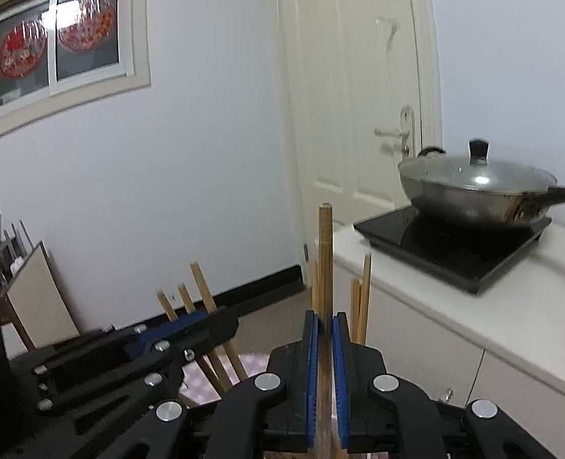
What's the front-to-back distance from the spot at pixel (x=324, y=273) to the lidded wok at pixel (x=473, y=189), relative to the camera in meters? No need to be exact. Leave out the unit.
0.29
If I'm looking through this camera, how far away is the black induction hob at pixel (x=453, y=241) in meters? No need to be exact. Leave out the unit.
0.47
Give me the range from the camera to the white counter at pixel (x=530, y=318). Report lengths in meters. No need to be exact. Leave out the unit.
0.31
